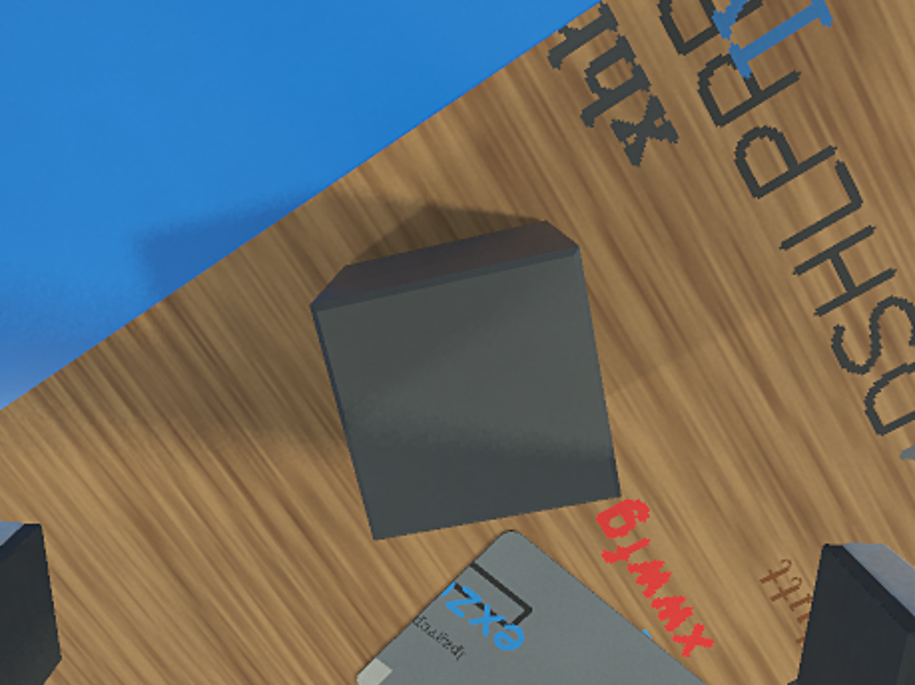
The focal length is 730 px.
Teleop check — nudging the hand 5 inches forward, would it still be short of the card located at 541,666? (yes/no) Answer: no
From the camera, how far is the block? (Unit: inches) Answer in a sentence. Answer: From the viewpoint of this photo, the block is 4.2 inches away.
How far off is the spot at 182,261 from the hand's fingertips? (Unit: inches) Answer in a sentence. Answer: The spot at 182,261 sits 3.4 inches from the gripper's fingertips.
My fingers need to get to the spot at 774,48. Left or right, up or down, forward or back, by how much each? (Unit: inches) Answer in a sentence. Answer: The TCP reaches the spot at 774,48 after a tool-frame translation of 2.4 inches to the right, 2.9 inches up and 2.3 inches forward.
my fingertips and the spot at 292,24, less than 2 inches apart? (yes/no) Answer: no
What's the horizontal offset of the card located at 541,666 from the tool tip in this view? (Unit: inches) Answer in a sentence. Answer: Measured left/right from the fingertips, the card located at 541,666 sits 1.0 inches to the right.
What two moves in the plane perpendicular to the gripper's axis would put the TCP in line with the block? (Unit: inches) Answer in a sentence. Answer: The sideways and vertical offset from the gripper's axis to the block is 0.2 inches to the right and 0.9 inches up.
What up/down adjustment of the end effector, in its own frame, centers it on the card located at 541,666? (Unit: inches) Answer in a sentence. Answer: To bring the jaws onto the card located at 541,666 vertically in the wrist view, the gripper should travel 2.2 inches down.
